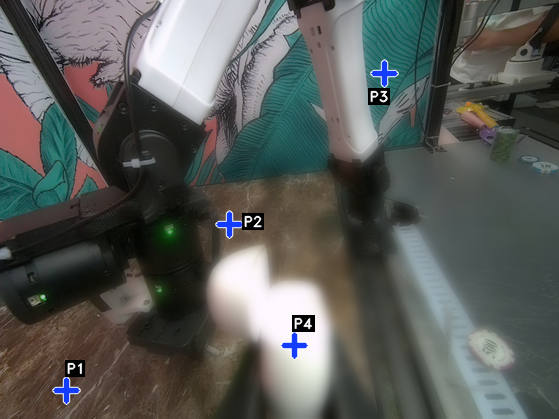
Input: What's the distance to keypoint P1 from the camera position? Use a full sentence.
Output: The camera sees keypoint P1 at a depth of 12.6 in.
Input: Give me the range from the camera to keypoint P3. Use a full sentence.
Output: The camera's distance to keypoint P3 comes out to 23.4 in.
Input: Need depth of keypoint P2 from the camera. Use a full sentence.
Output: The distance between the lens and keypoint P2 is 21.4 in.
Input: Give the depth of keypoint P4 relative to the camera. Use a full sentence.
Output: From where the picture was taken, keypoint P4 is about 2.5 in away.
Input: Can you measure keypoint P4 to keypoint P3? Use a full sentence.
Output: distance from keypoint P4 to keypoint P3 is roughly 27.6 in
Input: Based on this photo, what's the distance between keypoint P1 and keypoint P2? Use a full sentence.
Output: The segment joining keypoint P1 and keypoint P2 has a length of 12.9 in.
